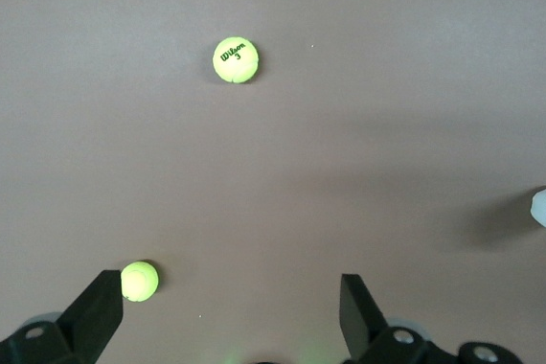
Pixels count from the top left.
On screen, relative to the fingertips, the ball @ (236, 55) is higher.
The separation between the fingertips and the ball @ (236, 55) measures 430 millimeters.
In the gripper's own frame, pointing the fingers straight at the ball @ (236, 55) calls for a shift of 18 millimeters to the left and 173 millimeters up.
